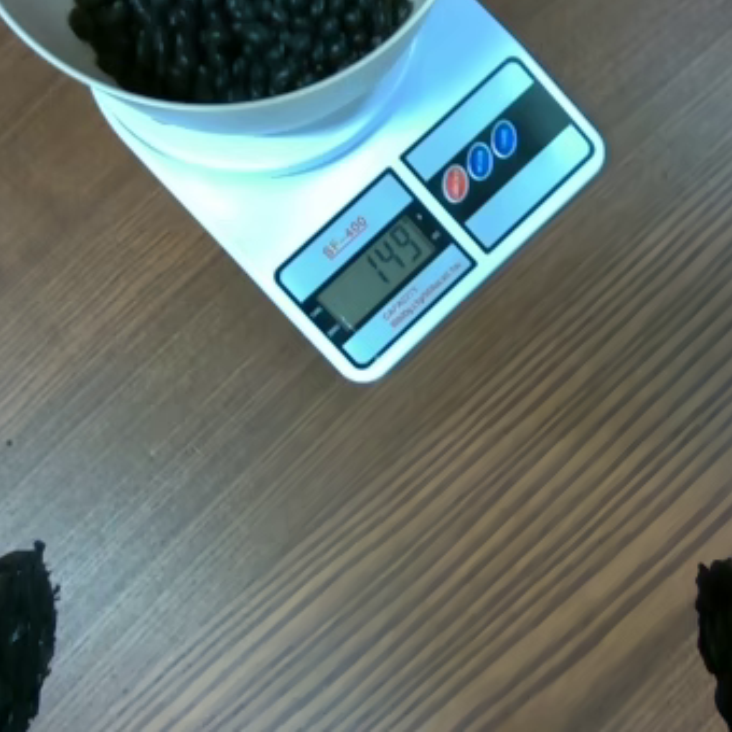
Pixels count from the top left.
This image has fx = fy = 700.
* **the scale near column 414, row 248 lateral position vs fingertips:** 0.8 cm right.
* **forward distance from the fingertips along the gripper's axis to the scale near column 414, row 248:** 21.2 cm.
